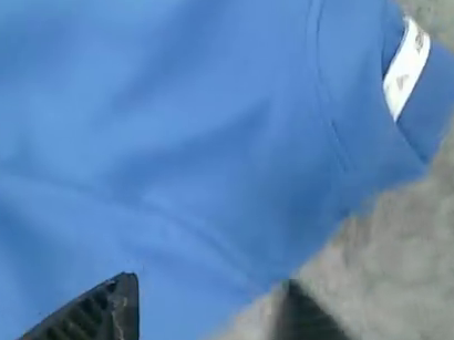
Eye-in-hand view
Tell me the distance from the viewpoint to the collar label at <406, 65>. That's 20.6 centimeters.
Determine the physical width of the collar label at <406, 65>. The collar label at <406, 65>: about 1.4 centimeters.
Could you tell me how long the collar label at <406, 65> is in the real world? I'd say 3.6 centimeters.
